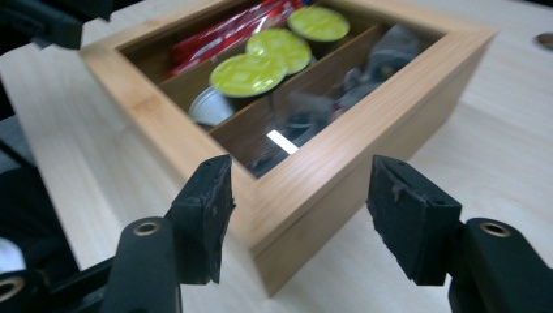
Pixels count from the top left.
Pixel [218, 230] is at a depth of 8.1 centimetres.
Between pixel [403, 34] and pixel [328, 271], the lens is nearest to pixel [328, 271].
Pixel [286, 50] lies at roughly 23.4 centimetres from the camera.
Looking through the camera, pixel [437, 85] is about 17.3 centimetres away.
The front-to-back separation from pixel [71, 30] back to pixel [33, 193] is 12.8 centimetres.
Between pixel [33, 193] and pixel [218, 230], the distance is 36.0 centimetres.
